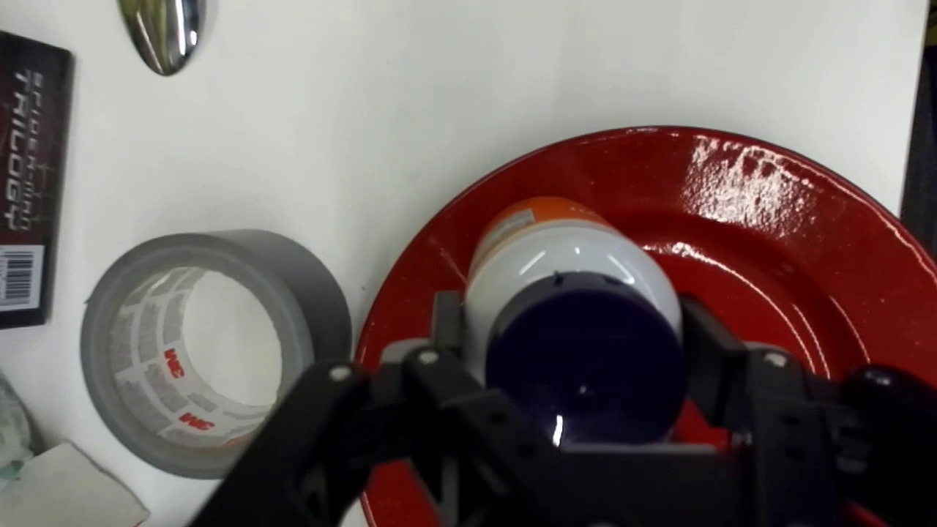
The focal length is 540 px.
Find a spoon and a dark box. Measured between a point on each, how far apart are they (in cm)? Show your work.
Spoon: at (165, 37), depth ≈ 25.8 cm
Dark box: at (28, 176), depth ≈ 26.1 cm
Offset across the image ≈ 9.4 cm
Depth offset = 26.1 - 25.8 = 0.3 cm
Distance = √(offset across the image² + depth offset²) = √(9.4² + 0.3²) = 9.4 cm
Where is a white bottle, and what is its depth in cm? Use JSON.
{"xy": [585, 253], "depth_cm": 15.5}
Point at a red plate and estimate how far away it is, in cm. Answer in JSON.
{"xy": [585, 169], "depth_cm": 23.0}
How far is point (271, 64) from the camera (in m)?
0.259
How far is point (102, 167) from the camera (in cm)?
27.5
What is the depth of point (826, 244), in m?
0.222
